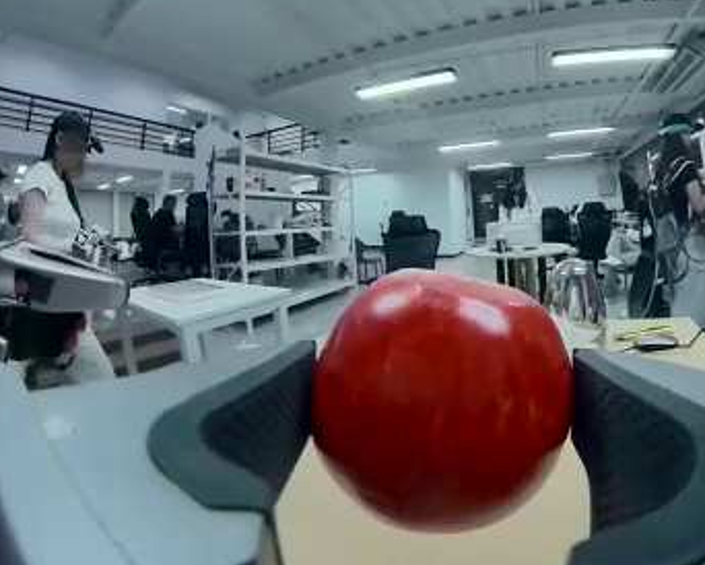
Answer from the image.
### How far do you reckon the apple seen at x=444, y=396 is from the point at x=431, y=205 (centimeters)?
~537.1 centimeters

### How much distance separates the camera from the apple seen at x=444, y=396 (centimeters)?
~6.4 centimeters

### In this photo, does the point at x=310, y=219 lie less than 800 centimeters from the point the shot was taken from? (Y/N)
Y

